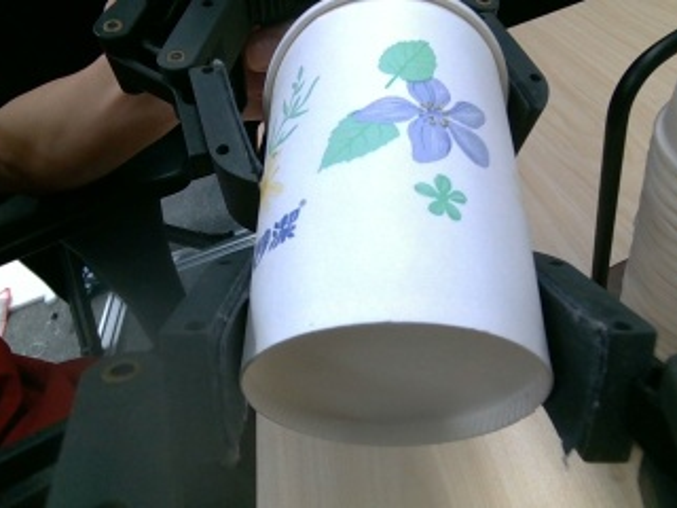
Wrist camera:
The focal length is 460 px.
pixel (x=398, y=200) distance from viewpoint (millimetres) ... 63
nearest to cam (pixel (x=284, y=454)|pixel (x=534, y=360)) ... pixel (x=534, y=360)
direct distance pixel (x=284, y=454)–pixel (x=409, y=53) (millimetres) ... 198
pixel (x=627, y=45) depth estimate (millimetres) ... 370
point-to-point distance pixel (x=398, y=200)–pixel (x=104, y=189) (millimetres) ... 403
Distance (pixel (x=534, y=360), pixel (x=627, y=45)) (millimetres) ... 415
